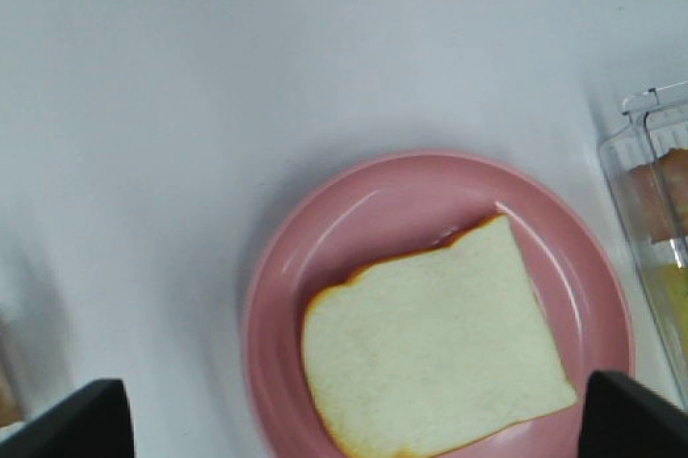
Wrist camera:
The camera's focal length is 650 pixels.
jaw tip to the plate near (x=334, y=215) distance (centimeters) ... 22.3
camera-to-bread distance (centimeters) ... 32.7
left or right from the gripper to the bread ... right
